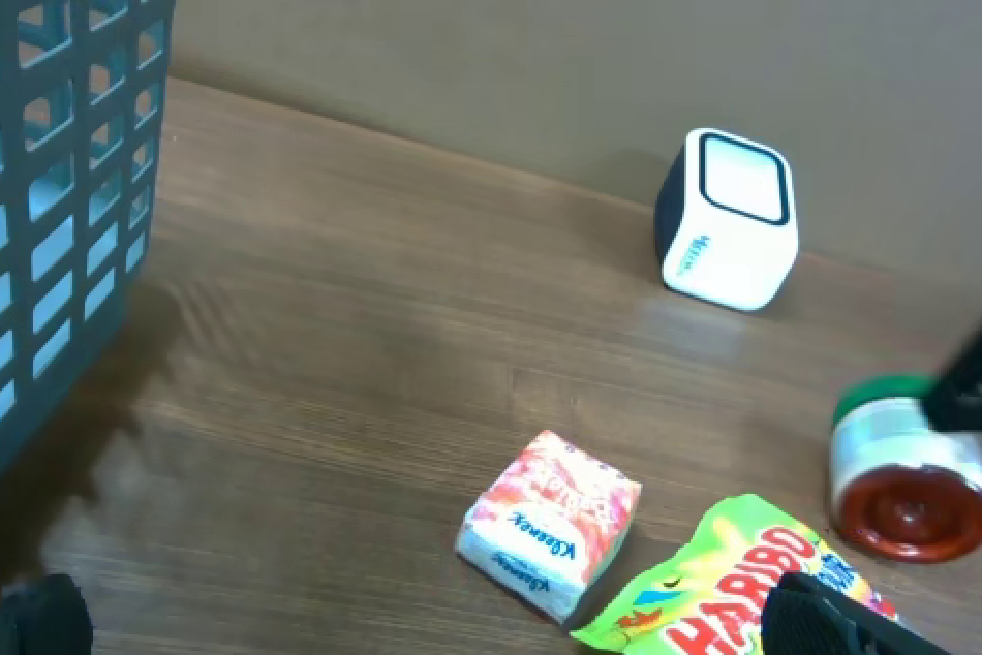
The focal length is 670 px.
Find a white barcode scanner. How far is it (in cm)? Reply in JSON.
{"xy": [726, 215], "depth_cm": 47.1}
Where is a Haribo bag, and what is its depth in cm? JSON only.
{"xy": [732, 608], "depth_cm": 25.9}
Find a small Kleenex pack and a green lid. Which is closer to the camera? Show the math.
Small Kleenex pack: at (550, 523), depth ~ 26.8 cm
Green lid: at (881, 393), depth ~ 34.6 cm
Comparison: 26.8 < 34.6
Closer: small Kleenex pack
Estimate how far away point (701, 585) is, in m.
0.271
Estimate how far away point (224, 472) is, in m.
0.282
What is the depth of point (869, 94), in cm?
54.6
